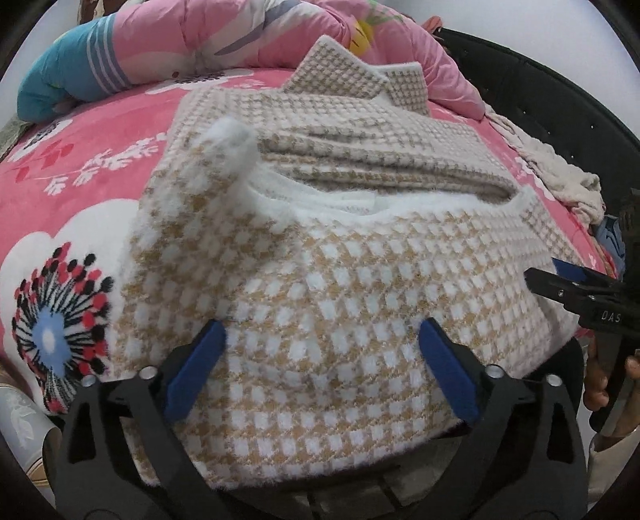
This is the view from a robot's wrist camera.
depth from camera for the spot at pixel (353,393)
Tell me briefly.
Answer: Looks like 9.6cm.
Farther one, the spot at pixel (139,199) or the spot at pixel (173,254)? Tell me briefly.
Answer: The spot at pixel (139,199) lies farther out.
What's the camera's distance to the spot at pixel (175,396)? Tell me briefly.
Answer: Looks like 5.9cm.
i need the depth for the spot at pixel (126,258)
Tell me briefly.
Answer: About 7.5cm.
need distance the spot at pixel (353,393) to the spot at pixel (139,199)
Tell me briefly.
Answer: ~19.0cm
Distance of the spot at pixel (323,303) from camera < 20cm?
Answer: yes
